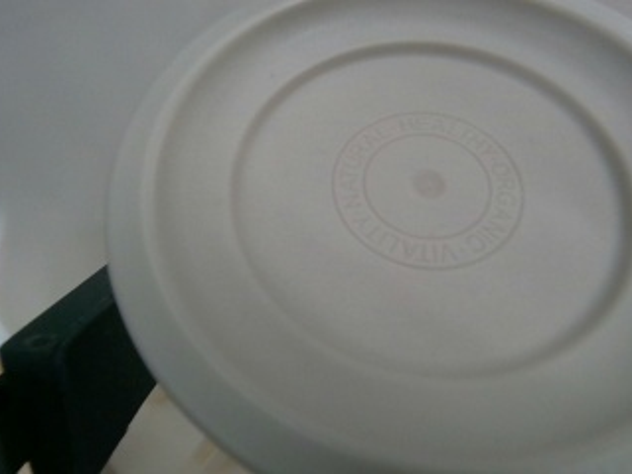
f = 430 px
**Please tell me the depth of the round white lid located at (435, 237) as seen from the camera. In cm, please. Return JSON.**
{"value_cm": 5.0}

**Please tell me the depth of the spot at (38, 83) as seen from the camera. In cm, please. Return JSON.**
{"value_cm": 9.1}

**Please tell me the depth of the spot at (4, 139) as seen from the camera. In cm, please. Return JSON.**
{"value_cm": 9.0}

**Please tell me the depth of the spot at (561, 54) as seen from the camera. In cm, please. Return JSON.**
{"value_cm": 6.2}

